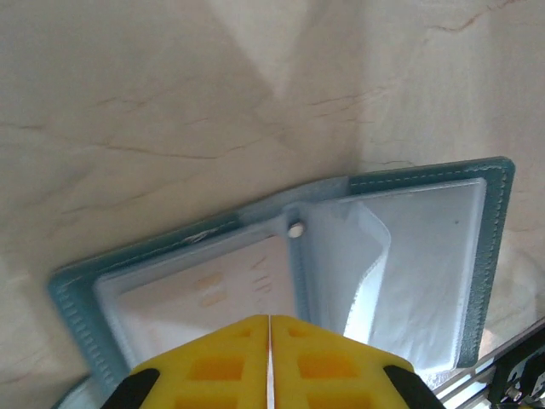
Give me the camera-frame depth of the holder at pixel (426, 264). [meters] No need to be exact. ~0.13 meters
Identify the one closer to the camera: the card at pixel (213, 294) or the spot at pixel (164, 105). the spot at pixel (164, 105)
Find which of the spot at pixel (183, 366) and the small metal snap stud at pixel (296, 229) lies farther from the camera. the small metal snap stud at pixel (296, 229)
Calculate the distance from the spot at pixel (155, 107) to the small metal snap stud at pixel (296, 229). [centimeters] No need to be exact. ~6 centimeters
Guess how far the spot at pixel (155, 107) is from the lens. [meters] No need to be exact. ~0.09 meters
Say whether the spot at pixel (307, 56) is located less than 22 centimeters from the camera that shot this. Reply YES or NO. YES
